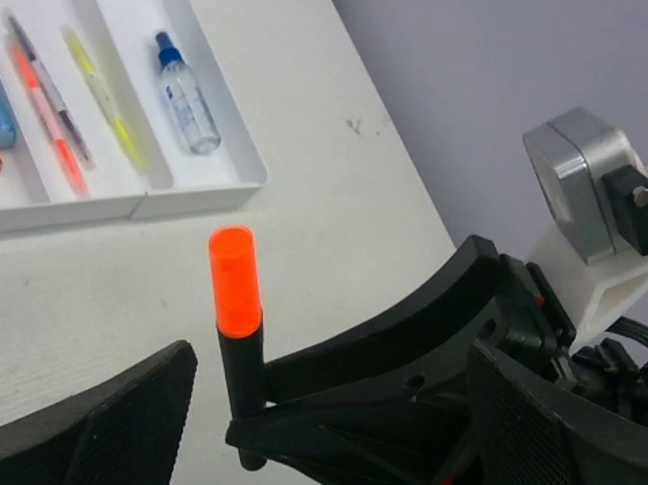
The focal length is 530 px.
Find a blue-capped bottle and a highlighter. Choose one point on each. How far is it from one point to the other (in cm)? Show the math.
Blue-capped bottle: pixel (186, 92), depth ≈ 51.2 cm
Highlighter: pixel (236, 329), depth ≈ 19.1 cm
Offset in the image plane ≈ 24.0 cm
Depth offset = 51.2 - 19.1 = 32.1 cm
Distance = √(offset in the image plane² + depth offset²) = √(24.0² + 32.1²) = 40.1 cm
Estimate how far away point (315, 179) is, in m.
0.626
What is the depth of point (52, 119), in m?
0.421
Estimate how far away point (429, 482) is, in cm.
20.2
